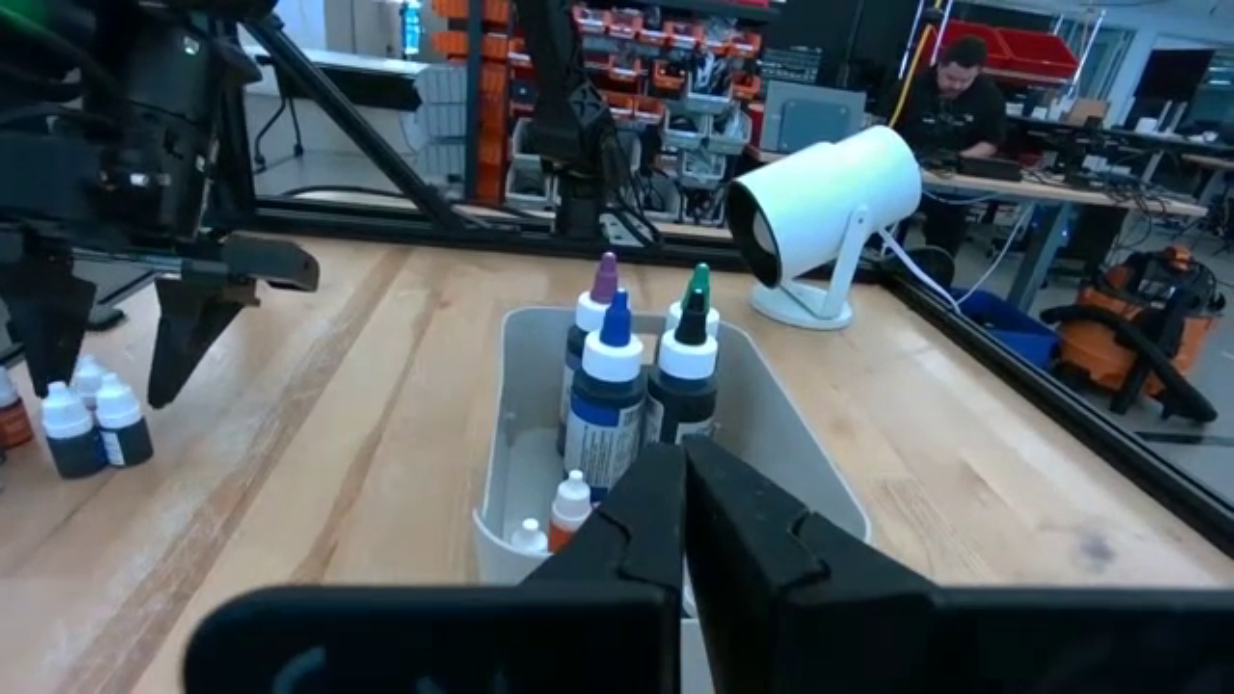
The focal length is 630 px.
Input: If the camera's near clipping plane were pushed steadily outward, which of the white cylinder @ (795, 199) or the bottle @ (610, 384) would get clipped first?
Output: the bottle
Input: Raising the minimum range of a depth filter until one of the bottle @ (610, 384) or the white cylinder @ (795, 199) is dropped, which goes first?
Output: the bottle
